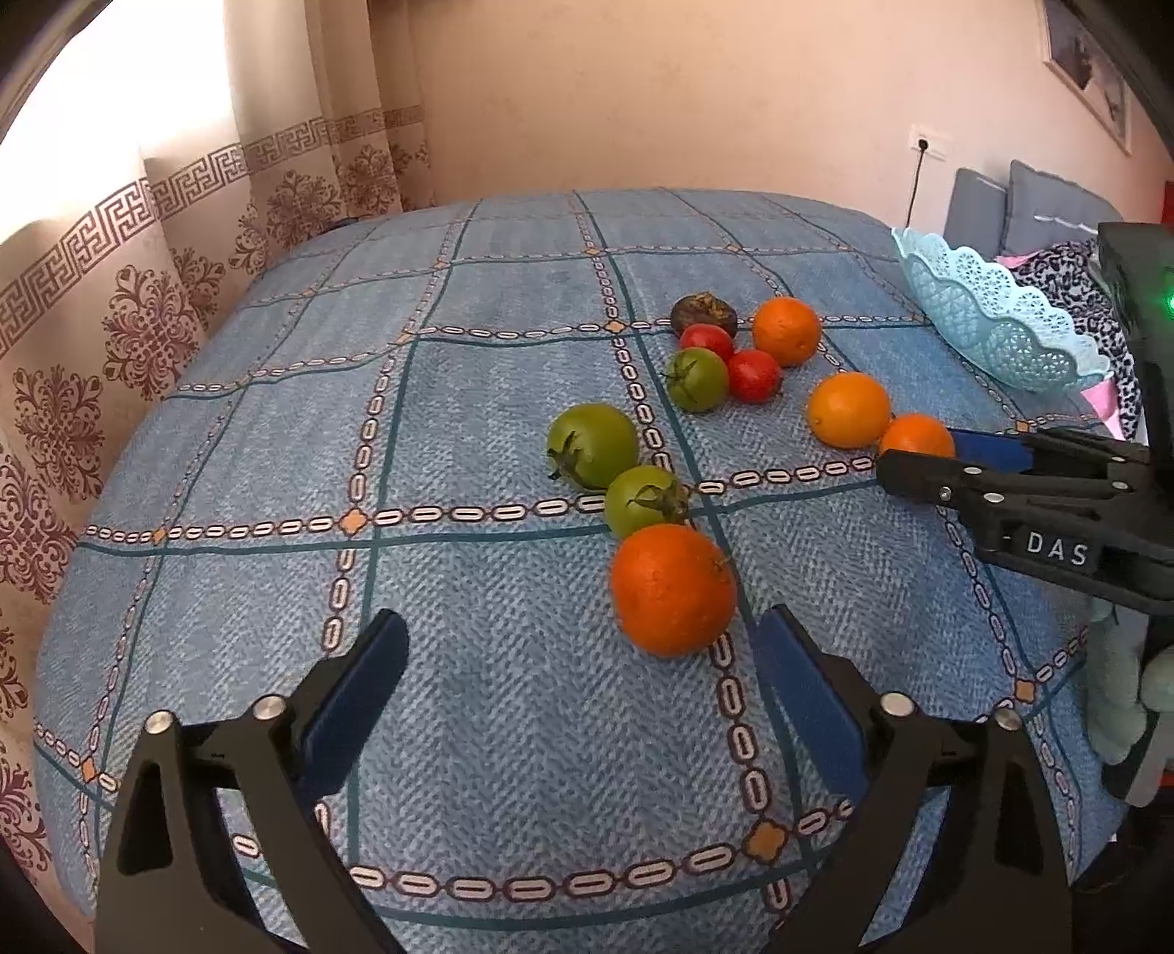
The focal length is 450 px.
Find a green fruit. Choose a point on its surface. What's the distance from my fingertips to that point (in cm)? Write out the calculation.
Where the fingertips would meet: pixel (581, 602), depth ≈ 13.1 cm
Green fruit: pixel (593, 445), depth ≈ 15.6 cm
Forward = object depth - fingertip depth = 15.6 - 13.1 = 2.5 cm
Right of the fingertips ≈ 0.4 cm
Down from the fingertips ≈ -4.8 cm
Total distance = sqrt(forward^2 + right^2 + down^2) = sqrt(2.5^2 + 0.4^2 + (-4.8)^2) = 5.4 cm
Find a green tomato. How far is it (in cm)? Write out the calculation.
Location: (698, 379)
Opposite edges: (697, 348), (697, 412)
Size in pixels = 412 - 348 = 64 px
Actual size ≈ 2.9 cm
Depth = focal length * actual size / size in pixels = 450 * 2.9 / 64 = 20.4 cm
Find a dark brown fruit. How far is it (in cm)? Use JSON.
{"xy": [695, 310], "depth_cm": 23.1}
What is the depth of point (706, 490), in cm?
17.2
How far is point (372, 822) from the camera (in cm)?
9.1
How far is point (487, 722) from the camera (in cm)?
11.6
